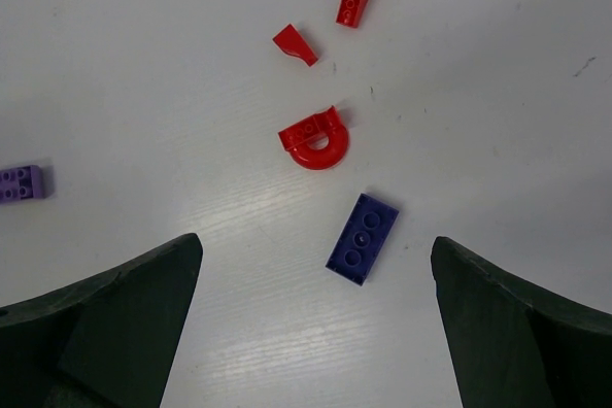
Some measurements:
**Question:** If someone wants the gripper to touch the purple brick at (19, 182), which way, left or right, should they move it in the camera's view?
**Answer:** Left.

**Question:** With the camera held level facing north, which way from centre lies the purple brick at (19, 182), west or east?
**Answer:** West.

